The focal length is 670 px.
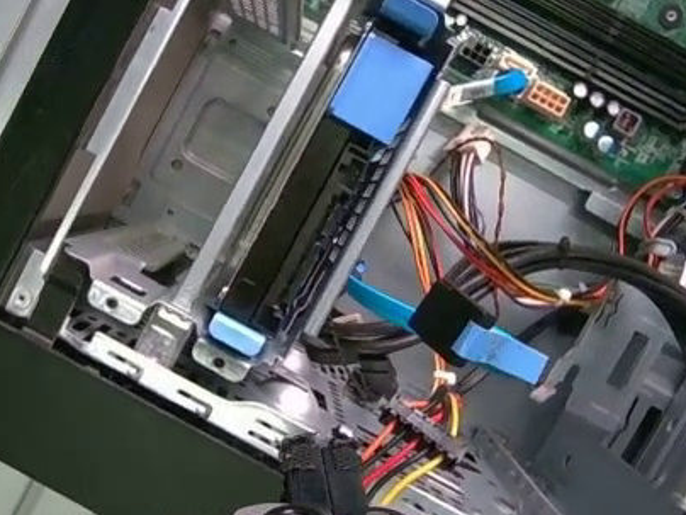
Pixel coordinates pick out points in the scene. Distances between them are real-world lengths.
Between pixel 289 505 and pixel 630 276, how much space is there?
0.215 m

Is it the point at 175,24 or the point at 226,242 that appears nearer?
the point at 175,24

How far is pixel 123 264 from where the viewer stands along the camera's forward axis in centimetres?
22.8

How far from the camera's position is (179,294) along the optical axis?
0.665 ft

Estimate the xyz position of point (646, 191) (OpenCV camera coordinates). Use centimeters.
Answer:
(15.1, -3.4, 35.3)

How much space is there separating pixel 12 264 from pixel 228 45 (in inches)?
7.99

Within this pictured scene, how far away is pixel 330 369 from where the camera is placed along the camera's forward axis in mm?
323

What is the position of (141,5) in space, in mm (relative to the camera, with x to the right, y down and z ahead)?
(-55, -68, 174)

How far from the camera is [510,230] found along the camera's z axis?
1.198 ft

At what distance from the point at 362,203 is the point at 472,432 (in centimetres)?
20.7

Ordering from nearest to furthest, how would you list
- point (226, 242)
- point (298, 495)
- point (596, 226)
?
point (298, 495)
point (226, 242)
point (596, 226)

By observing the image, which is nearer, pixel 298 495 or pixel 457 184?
pixel 298 495

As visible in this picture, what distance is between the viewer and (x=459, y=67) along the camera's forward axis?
1.116 feet

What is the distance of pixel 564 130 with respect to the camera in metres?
0.349

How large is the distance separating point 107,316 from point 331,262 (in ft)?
0.234

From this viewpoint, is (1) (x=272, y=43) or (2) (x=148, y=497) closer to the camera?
(2) (x=148, y=497)

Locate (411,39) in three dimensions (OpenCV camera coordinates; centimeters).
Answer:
(2.0, -6.5, 20.0)

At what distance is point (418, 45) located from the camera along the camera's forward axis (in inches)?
7.97

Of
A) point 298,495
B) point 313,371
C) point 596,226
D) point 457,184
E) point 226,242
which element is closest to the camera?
point 298,495

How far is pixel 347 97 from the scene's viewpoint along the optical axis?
197 millimetres

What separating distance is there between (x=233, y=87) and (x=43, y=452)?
21.9cm

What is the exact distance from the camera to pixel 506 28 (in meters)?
0.337

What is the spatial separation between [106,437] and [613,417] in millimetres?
230
